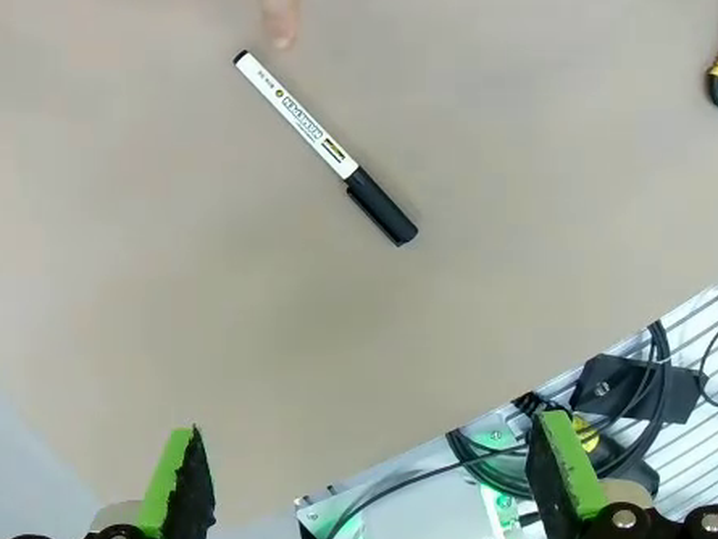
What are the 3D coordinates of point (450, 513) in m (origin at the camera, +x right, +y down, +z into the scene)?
(0.090, 0.237, 0.528)

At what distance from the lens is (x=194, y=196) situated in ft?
1.060

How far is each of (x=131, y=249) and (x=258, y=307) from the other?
8.5 centimetres

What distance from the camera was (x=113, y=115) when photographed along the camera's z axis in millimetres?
305

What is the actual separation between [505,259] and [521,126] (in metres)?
0.079

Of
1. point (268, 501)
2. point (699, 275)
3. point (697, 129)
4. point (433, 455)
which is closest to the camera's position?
point (697, 129)

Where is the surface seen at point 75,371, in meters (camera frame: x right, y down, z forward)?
(-0.195, 0.071, 0.365)

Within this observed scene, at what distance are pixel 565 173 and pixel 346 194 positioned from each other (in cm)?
12.8

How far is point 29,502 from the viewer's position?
5.144ft

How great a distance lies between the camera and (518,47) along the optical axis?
0.970ft

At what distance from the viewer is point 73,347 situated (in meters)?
0.358

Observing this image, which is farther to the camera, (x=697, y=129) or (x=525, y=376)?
(x=525, y=376)

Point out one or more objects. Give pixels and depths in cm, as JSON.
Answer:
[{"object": "table", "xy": [79, 268], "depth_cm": 33.8}]

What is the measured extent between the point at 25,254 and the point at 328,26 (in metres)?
0.236

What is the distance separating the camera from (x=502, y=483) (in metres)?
0.546

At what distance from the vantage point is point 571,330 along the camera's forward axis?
359mm

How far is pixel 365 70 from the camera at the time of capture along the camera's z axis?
300 mm
